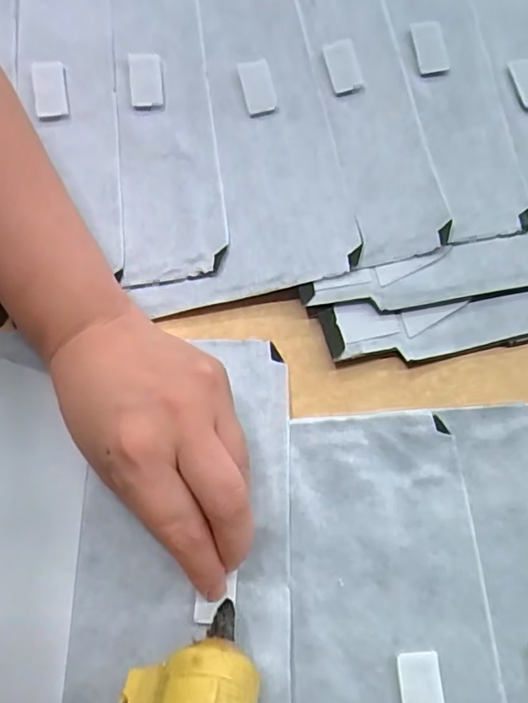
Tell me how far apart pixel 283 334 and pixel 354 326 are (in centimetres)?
4.0

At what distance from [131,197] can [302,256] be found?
0.345ft

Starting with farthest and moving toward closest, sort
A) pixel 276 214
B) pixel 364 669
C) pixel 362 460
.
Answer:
pixel 276 214
pixel 362 460
pixel 364 669

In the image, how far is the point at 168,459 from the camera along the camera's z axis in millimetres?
231

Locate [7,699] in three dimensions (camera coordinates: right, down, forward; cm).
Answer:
(-11.7, 15.9, 25.3)

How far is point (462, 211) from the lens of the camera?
323 mm

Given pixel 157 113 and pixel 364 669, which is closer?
pixel 364 669

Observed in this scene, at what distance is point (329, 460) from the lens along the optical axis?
0.289 metres

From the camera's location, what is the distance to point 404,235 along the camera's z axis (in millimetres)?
318

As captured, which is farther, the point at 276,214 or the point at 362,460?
the point at 276,214

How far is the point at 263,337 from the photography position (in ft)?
1.029

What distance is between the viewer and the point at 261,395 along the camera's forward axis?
30.2 centimetres

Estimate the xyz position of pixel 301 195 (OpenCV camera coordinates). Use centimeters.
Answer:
(2.2, -9.1, 32.3)

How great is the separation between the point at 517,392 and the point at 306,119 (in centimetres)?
20.3

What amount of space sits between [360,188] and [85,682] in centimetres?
29.4

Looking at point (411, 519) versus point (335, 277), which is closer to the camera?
point (411, 519)

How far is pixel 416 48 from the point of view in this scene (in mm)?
346

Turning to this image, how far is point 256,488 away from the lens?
0.944 feet

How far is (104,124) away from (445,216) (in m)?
0.207

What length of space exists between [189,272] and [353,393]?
11.5 cm

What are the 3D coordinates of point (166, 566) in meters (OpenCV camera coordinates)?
(-0.048, 0.105, 0.272)

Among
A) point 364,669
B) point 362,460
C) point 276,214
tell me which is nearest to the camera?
point 364,669

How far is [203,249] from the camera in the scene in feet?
1.041
